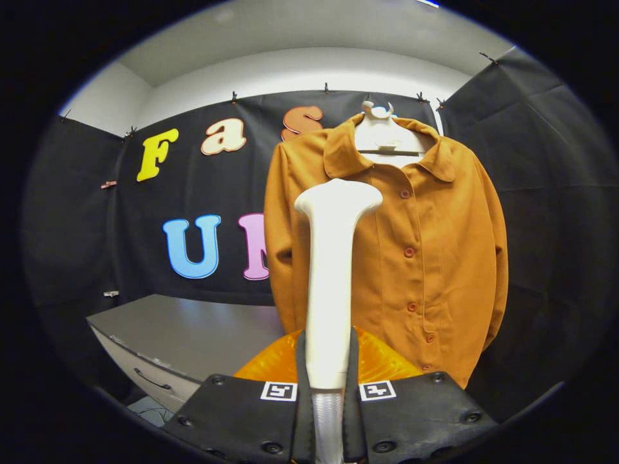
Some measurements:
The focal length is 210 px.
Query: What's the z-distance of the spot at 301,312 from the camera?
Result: 31.1 cm
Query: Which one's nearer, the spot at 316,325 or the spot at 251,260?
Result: the spot at 316,325
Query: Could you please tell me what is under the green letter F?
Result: The letter F is yellow, not green.
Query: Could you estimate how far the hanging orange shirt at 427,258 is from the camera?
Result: 29.7 cm
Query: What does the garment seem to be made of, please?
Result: Woven fabric
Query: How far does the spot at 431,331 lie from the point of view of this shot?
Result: 28.1 cm
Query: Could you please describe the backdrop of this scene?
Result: The area is enclosed by black fabric curtains, with colorful letters on the back one.
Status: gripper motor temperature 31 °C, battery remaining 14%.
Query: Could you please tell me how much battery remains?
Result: 14%
